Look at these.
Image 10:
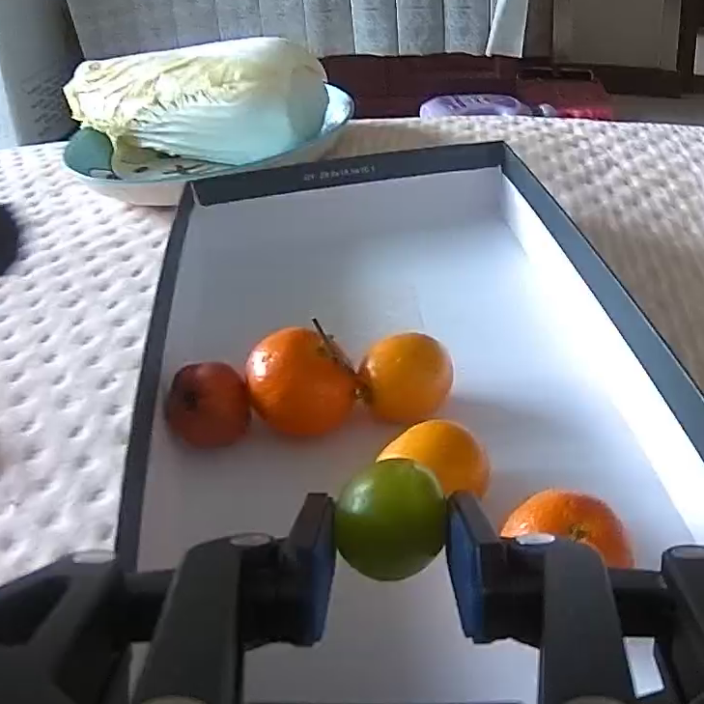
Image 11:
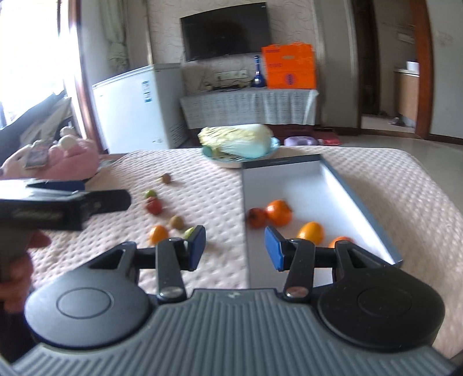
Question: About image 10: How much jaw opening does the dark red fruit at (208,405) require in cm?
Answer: For the dark red fruit at (208,405), the width is 3.0 centimetres.

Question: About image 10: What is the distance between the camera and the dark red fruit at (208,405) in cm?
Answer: The dark red fruit at (208,405) lies at roughly 24.0 centimetres from the camera.

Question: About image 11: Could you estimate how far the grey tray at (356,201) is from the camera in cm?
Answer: The range from the camera to the grey tray at (356,201) is 28.5 centimetres.

